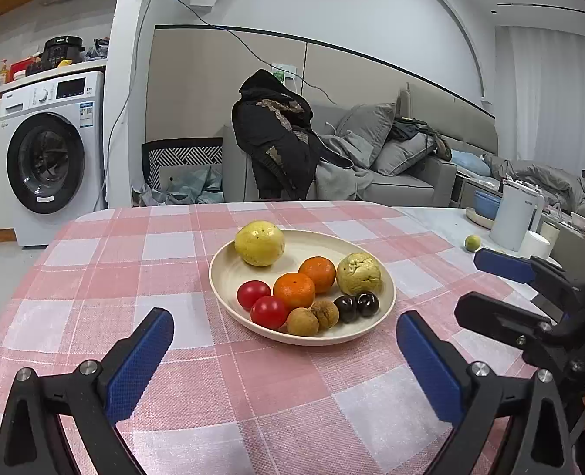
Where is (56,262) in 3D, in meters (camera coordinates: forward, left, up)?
(0.249, 0.311, -0.035)

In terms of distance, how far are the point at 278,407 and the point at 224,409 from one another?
0.04 metres

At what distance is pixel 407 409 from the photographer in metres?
0.16

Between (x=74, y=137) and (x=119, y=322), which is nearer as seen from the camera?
(x=119, y=322)

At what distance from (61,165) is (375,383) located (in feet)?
4.61

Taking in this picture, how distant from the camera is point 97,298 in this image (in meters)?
0.22

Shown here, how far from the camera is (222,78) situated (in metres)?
1.40

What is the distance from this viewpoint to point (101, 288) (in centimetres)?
23.2

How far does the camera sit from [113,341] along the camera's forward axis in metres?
0.18

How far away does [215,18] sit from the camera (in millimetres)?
1207

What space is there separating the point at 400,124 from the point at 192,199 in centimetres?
131.1

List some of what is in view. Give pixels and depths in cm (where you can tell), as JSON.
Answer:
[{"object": "grey sofa", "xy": [400, 169], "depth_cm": 146.2}, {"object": "tabletop", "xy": [126, 238], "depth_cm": 33.3}, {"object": "washing machine", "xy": [54, 156]}, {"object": "cream plate", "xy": [221, 264], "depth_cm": 28.3}, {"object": "dark jacket", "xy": [275, 133], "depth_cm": 93.0}]

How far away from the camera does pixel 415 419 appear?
0.15m

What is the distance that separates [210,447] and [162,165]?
5.341 ft

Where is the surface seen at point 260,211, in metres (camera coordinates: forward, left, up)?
(0.485, 0.058, 0.048)

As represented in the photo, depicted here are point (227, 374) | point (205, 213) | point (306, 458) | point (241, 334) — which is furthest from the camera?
point (205, 213)

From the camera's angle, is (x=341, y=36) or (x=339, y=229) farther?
(x=341, y=36)

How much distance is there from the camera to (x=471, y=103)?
7.390 feet
